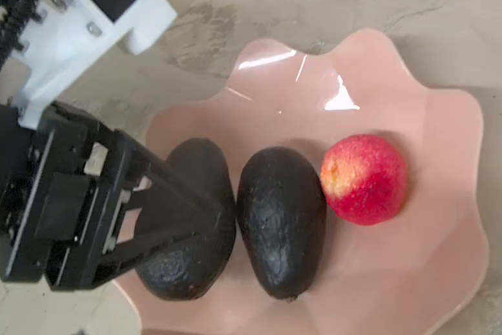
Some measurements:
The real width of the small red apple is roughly 0.058 metres.
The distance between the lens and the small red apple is 0.288 metres.
